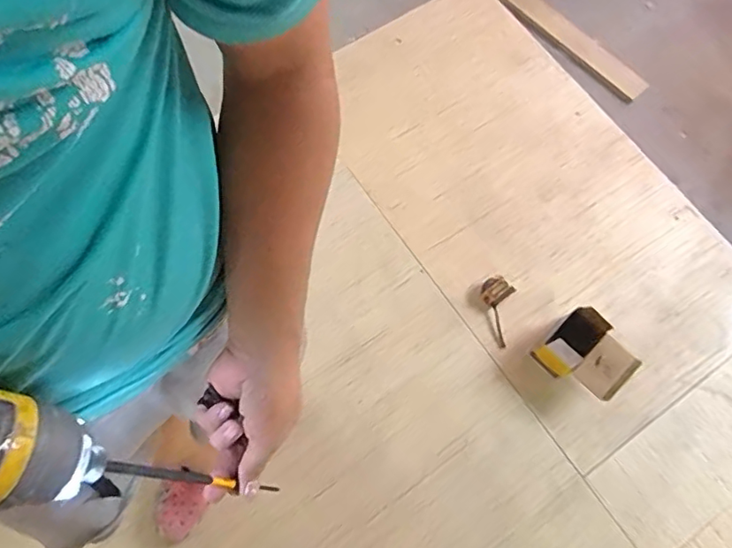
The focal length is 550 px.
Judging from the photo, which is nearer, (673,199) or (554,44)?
(673,199)

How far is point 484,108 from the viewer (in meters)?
1.39

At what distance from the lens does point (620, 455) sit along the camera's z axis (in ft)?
3.67

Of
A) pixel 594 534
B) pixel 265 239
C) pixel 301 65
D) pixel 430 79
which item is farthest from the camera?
pixel 430 79

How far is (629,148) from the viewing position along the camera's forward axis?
1326 mm

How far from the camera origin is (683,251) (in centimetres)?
125.7

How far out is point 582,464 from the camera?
1111mm

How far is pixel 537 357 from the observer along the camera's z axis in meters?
1.18

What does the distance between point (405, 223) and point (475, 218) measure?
168 millimetres

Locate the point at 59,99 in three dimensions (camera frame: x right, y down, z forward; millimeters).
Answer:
(-110, -63, 196)

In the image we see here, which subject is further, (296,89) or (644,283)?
(644,283)

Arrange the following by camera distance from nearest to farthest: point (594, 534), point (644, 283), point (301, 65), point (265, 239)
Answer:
point (301, 65) < point (265, 239) < point (594, 534) < point (644, 283)

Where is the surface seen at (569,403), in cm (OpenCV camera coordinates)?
(43.3, 27.5, 115.8)

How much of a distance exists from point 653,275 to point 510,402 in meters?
0.45

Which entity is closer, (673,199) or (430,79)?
(673,199)

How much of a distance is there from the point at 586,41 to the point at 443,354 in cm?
95.9

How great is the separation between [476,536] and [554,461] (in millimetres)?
218

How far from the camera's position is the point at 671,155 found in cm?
141.0

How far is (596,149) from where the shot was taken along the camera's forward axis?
4.373 feet

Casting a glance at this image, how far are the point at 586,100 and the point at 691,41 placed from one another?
1.569 feet

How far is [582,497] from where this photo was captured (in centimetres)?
108.4

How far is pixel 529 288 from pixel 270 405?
930mm

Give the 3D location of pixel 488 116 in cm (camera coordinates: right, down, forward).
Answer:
(31.0, -39.9, 138.0)
